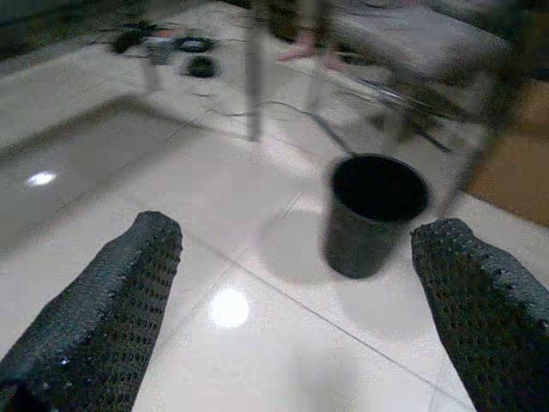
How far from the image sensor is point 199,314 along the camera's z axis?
85.5 cm

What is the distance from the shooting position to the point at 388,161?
0.864 m

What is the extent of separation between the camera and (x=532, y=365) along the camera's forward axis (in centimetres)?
6.0

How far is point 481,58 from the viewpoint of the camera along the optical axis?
3.313 feet

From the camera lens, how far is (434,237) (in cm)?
9.2

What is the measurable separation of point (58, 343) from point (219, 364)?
2.628 ft

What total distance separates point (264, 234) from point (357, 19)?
2.378ft

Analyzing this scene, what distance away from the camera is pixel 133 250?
7.3cm

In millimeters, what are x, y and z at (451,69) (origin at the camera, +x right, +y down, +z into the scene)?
(493, -370, 955)

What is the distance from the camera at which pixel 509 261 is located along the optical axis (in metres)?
0.073

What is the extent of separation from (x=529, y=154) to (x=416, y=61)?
42.8 centimetres

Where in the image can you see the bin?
[373,215]

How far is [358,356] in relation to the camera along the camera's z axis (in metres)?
0.788

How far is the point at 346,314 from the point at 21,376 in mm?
871

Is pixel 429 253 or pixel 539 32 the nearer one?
pixel 429 253

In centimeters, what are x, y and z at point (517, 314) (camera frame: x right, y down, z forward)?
(4.4, 2.0, 6.3)

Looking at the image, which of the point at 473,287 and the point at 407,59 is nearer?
the point at 473,287

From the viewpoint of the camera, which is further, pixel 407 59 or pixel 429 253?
pixel 407 59
